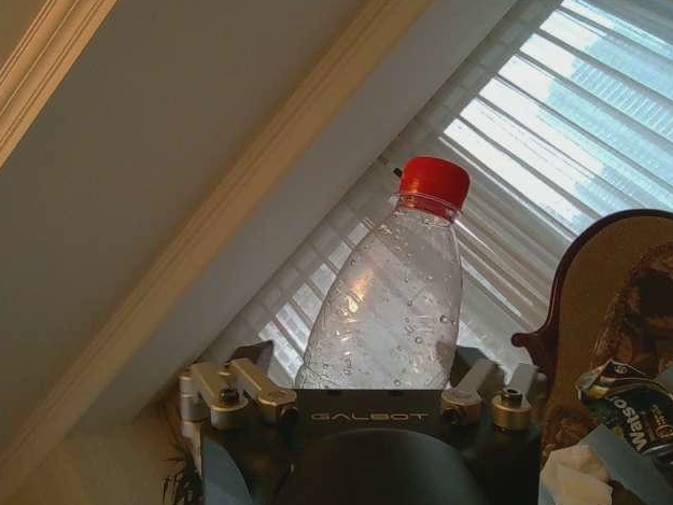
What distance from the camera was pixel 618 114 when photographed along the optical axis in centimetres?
240.6

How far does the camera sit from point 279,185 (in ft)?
7.102

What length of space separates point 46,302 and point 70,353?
55.2cm

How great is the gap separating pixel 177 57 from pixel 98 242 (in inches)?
36.18

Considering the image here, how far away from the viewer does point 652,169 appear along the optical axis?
2.296m

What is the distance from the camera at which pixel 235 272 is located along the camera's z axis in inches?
98.78

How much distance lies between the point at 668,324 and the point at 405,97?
1.661 meters

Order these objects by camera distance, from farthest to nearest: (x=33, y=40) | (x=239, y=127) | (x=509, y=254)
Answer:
1. (x=509, y=254)
2. (x=239, y=127)
3. (x=33, y=40)

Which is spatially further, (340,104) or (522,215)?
(522,215)

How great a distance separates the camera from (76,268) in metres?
1.935

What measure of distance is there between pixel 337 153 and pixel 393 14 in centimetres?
72.2

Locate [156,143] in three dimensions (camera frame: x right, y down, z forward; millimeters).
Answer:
(-750, -454, 1752)

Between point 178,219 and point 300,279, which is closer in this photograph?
point 178,219

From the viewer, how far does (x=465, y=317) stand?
2482 millimetres

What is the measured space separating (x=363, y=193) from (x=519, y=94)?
116.9 centimetres

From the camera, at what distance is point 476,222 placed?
263.4 cm

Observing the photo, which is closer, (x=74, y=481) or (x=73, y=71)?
(x=73, y=71)

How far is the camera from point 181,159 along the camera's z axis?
191.0 cm

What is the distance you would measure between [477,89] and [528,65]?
1.074 feet

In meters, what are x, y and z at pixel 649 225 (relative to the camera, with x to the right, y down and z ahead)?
(1.261, -0.108, 1.687)

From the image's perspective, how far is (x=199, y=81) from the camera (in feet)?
5.523

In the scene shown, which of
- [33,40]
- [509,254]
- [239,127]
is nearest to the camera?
[33,40]

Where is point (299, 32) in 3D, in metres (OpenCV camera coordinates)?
(-0.162, -0.972, 1.860)
